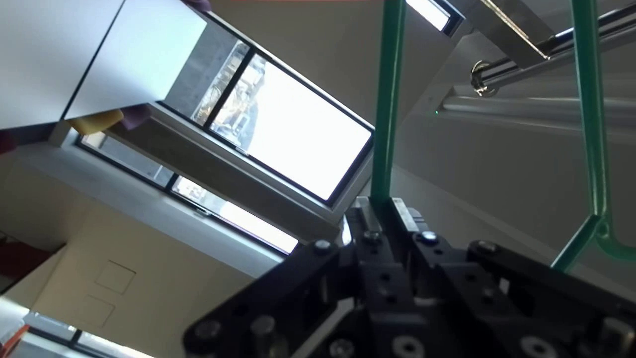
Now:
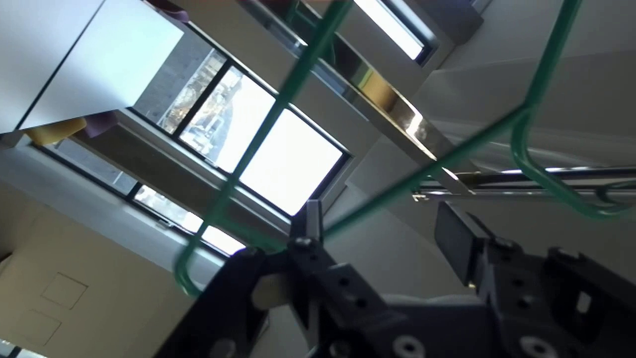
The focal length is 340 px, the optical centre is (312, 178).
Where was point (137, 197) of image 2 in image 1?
[174, 188]
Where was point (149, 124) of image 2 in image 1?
[180, 117]
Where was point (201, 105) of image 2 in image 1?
[227, 98]
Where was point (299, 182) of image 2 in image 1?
[329, 165]
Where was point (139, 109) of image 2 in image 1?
[170, 104]
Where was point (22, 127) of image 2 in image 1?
[66, 117]
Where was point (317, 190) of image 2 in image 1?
[348, 171]
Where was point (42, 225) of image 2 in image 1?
[91, 217]
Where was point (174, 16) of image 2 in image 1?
[196, 5]
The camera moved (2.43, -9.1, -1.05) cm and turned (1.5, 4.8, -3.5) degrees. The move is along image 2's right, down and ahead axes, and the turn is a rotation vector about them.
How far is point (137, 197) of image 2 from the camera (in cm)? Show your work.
Same point in image 1: (174, 188)
Lens distortion: small
Without the rotation = (174, 188) rotated by (-1.5, -4.8, 3.5) degrees = (139, 188)
Parallax in y = 188 - 197 = -9 px, too small to triangulate
Depth ~ 342.9 cm
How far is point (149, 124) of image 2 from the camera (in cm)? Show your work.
Same point in image 1: (180, 117)
Lens distortion: small
Without the rotation = (180, 117) rotated by (-1.5, -4.8, 3.5) degrees = (151, 115)
Parallax in y = 115 - 124 = -9 px, too small to triangulate
Depth ~ 330.3 cm
